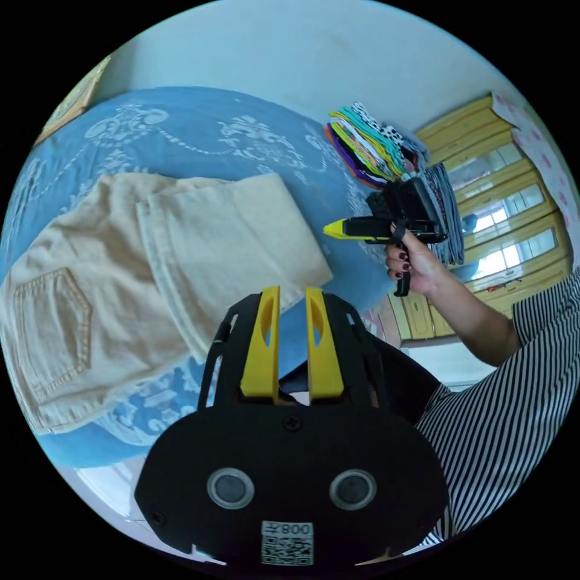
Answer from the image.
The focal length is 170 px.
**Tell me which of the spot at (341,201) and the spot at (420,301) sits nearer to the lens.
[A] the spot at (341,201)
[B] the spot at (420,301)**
A

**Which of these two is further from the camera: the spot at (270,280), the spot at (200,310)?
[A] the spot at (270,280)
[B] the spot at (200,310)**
A

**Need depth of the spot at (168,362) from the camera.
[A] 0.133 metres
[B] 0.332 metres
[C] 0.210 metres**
C

